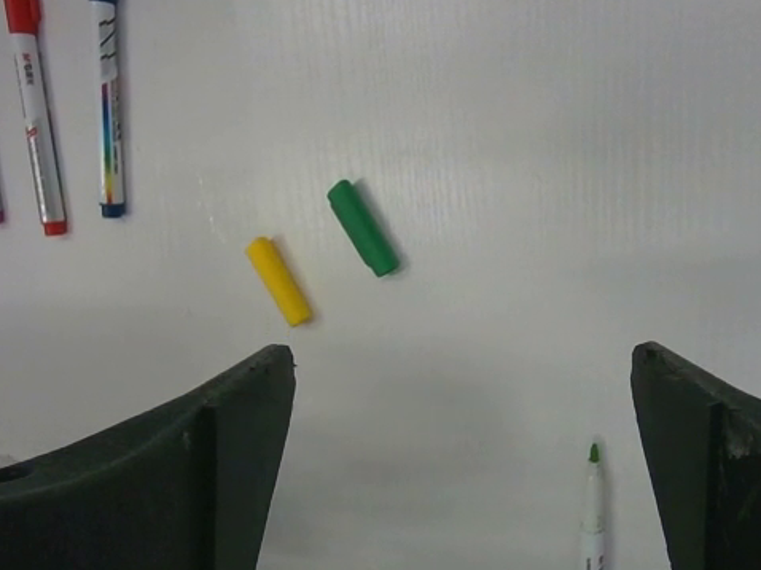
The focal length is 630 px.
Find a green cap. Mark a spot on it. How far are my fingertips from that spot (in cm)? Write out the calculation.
Where the fingertips would meet: at (460, 356), depth: about 15.0 cm
Green cap: at (351, 209), depth: about 25.7 cm
Forward = object depth - fingertip depth = 25.7 - 15.0 = 10.7 cm
Right of the fingertips: about -4.6 cm
Down from the fingertips: about -4.9 cm
Distance = sqrt(forward^2 + right^2 + down^2) = sqrt(10.7^2 + (-4.6)^2 + (-4.9)^2) = 12.6 cm
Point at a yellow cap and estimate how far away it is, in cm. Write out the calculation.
Pixel: (261, 250)
Opposite edges: (255, 241), (303, 322)
Size in pixels = sqrt((303 - 255)^2 + (322 - 241)^2) = 94 px
Physical size: about 4.2 cm
Depth = focal length * physical size / size in pixels = 630 * 4.2 / 94 = 28.1 cm
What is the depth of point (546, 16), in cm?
22.4
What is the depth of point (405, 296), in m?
0.266
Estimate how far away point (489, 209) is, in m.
0.245
